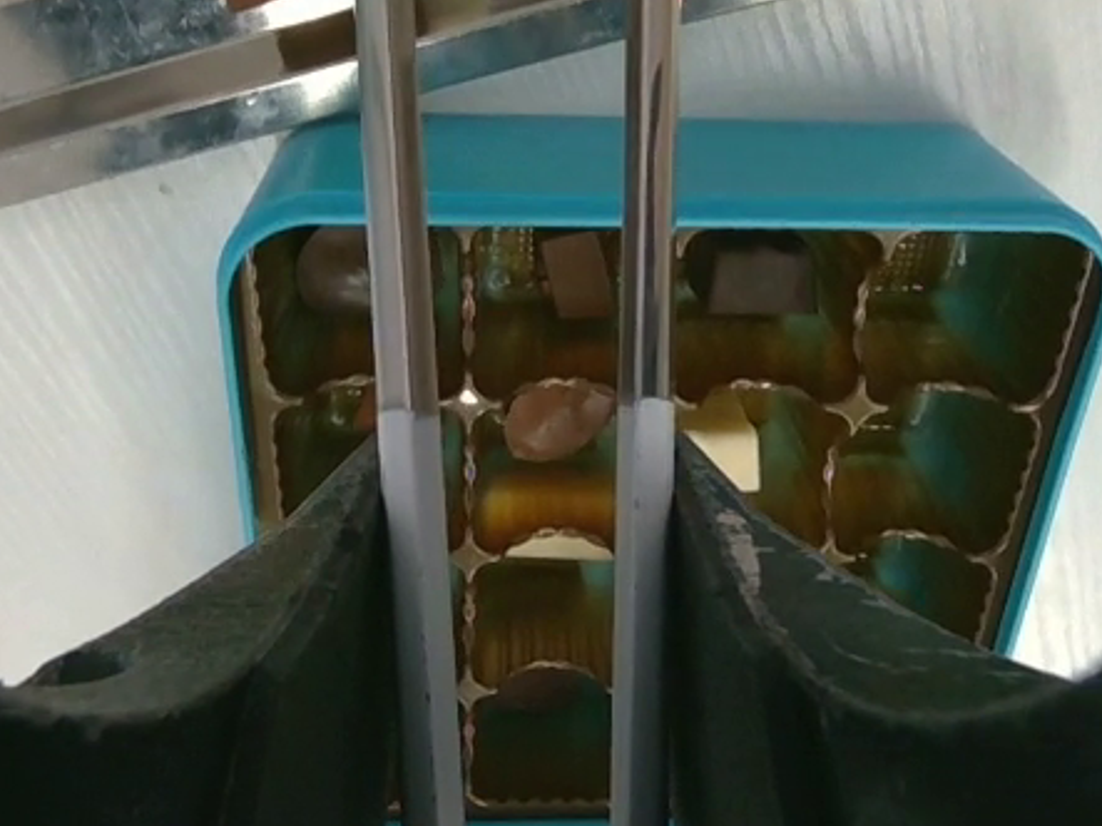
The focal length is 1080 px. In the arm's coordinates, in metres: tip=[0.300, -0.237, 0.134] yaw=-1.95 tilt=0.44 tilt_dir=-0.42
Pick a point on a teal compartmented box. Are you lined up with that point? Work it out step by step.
Teal compartmented box: at (949, 299)
Spot straight below the gripper: (525, 174)
Gap right in the image: about 0.101 m
Gap up in the image: about -0.027 m
Image right, in the arm's axes = (cos(yaw), sin(yaw)) = (cos(-1.95), sin(-1.95)) = (-0.370, -0.929)
Image up, in the arm's axes = (-sin(yaw), cos(yaw)) = (0.929, -0.370)
Move = gap right * image right + gap up * image up = 0.101 * (-0.370, -0.929) + (-0.027) * (0.929, -0.370) = (-0.062, -0.084) m
Target = tip + move = (0.300, -0.237) + (-0.062, -0.084) = (0.238, -0.321) m
Length of the move = sqrt((-0.062)^2 + (-0.084)^2) = 0.104 m
Lined up (within 0.02 m)? 0.104 >= 0.02, so no
